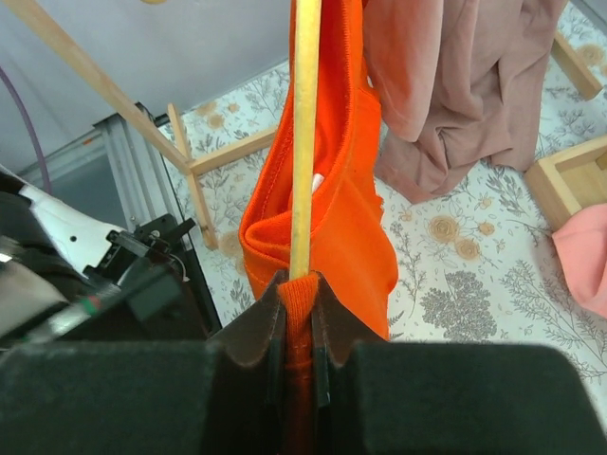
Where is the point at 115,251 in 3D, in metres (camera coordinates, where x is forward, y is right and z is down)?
(0.418, -0.213, 0.023)

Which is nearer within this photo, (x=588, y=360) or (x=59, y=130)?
(x=588, y=360)

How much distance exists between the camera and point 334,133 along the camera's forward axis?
175 mm

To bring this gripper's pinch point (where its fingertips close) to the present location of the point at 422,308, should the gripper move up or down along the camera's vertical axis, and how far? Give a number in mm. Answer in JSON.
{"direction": "down", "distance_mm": 81}

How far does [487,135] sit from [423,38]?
264mm

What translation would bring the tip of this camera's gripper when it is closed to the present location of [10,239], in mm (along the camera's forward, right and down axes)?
(37, -147, -15)

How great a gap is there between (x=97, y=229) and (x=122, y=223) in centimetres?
19.5

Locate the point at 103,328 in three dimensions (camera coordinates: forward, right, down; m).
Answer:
(0.144, -0.078, 0.038)

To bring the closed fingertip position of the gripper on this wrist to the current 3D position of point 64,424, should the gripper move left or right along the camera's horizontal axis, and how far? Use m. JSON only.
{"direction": "left", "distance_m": 0.018}

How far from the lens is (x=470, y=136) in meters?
0.521

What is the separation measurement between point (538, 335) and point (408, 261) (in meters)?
0.178

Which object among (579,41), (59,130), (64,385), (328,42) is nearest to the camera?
(64,385)

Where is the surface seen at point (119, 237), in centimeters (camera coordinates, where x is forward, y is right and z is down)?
(42.0, -20.8, 0.7)

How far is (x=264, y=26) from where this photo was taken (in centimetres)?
62.2

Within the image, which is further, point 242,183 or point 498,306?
point 242,183

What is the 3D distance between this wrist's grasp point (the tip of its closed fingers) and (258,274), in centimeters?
2.3

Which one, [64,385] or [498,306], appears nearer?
[64,385]

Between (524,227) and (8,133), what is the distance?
0.799 metres

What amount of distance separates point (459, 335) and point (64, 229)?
482 millimetres

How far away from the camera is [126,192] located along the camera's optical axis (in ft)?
2.035

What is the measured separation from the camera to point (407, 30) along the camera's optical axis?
301mm

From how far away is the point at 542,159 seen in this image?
466 millimetres

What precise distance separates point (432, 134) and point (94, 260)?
449mm

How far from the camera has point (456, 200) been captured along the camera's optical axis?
1.709ft

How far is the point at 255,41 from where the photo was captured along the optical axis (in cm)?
63.9

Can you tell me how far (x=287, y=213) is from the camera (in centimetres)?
16.9

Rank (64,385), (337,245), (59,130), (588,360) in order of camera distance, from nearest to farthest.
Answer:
(64,385), (337,245), (588,360), (59,130)
